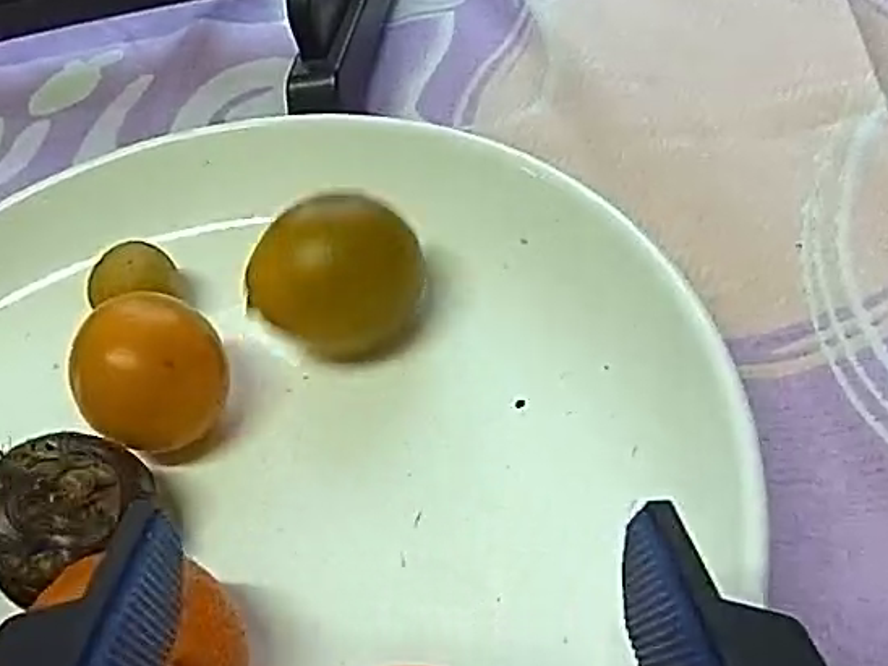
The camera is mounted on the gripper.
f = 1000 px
> To bring the white plate at pixel (431, 501) to the small orange fruit at pixel (143, 363), is the motion to the right or to the left in the image?
[A] right
[B] left
B
> Does the width of the small orange fruit at pixel (143, 363) fall short of 1.5 centimeters?
[A] Yes
[B] No
B
> In the image, is the white plate at pixel (431, 501) up or down from the small orange fruit at pixel (143, 363)?
[A] up
[B] down
B
